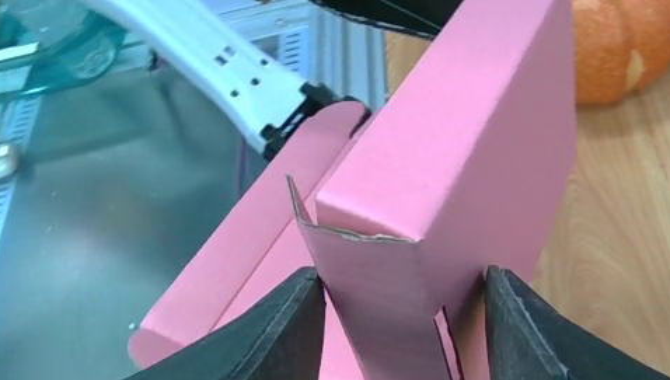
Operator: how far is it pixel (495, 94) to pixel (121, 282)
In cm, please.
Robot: ~58.2cm
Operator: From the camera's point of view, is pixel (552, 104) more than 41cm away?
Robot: Nope
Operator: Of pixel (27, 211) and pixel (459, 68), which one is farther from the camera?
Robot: Pixel (27, 211)
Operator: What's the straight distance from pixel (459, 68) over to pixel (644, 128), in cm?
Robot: ~47.3cm
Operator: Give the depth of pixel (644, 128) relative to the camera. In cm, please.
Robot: ~53.8cm
